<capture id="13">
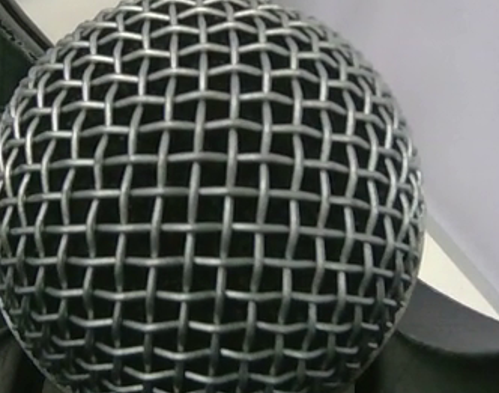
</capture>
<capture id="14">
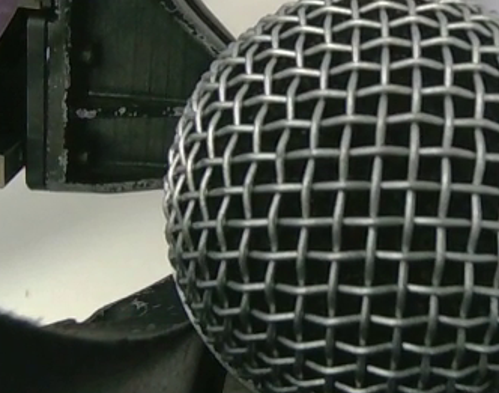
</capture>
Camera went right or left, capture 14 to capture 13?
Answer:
right
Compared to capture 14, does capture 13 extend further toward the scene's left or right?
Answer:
right
